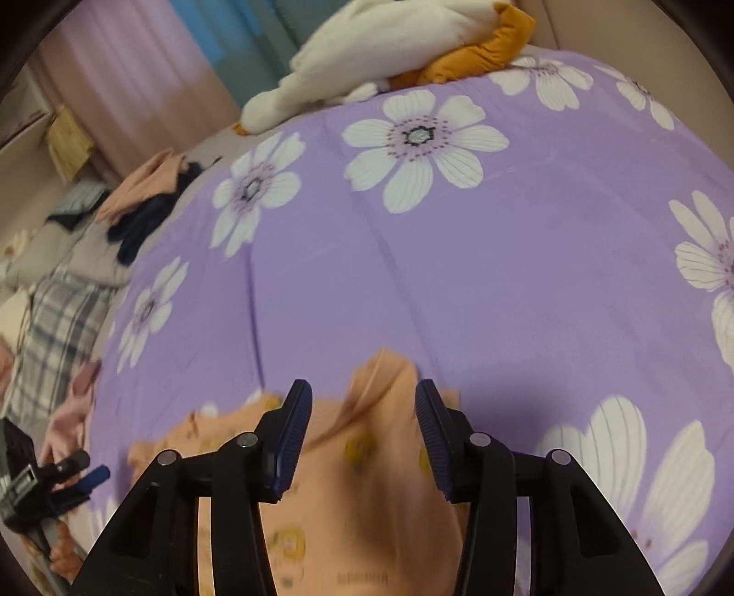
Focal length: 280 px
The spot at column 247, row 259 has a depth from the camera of 14.4 inches.
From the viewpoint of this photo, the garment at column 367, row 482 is 6.2 inches away.
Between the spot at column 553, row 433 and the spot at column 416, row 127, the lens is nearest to the spot at column 553, row 433.
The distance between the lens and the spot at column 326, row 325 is 9.8 inches.
